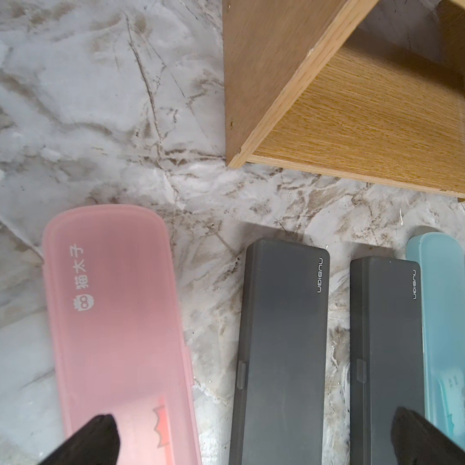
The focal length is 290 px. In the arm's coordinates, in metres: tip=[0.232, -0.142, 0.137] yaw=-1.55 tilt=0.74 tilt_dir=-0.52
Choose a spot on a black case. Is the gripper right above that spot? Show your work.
Black case: at (275, 450)
Where the gripper would land: (186, 367)
Gap right in the image ≈ 0.064 m
Gap up in the image ≈ -0.057 m
Image right, in the arm's axes = (cos(yaw), sin(yaw)) = (cos(-1.55), sin(-1.55)) = (0.021, -1.000)
Image up, in the arm's axes = (-sin(yaw), cos(yaw)) = (1.000, 0.021)
Move = gap right × image right + gap up × image up = 0.064 × (0.021, -1.000) + (-0.057) × (1.000, 0.021) = (-0.056, -0.065) m
Goal = tip + move = (0.232, -0.142) + (-0.056, -0.065) = (0.176, -0.207) m
Length of the move = √((-0.056)² + (-0.065)²) = 0.086 m
Lined up (within 0.02 m)? 0.086 ≥ 0.02, so no
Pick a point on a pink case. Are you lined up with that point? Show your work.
Pink case: at (120, 349)
Where the gripper would land: (186, 367)
Gap right in the image ≈ -0.042 m
Gap up in the image ≈ 0.014 m
Image right, in the arm's axes = (cos(yaw), sin(yaw)) = (cos(-1.55), sin(-1.55)) = (0.021, -1.000)
Image up, in the arm's axes = (-sin(yaw), cos(yaw)) = (1.000, 0.021)
Move = gap right × image right + gap up × image up = -0.042 × (0.021, -1.000) + 0.014 × (1.000, 0.021) = (0.013, 0.042) m
Goal = tip + move = (0.232, -0.142) + (0.013, 0.042) = (0.245, -0.100) m
Length of the move = √(0.013² + 0.042²) = 0.044 m
Lined up (within 0.02 m)? 0.044 ≥ 0.02, so no
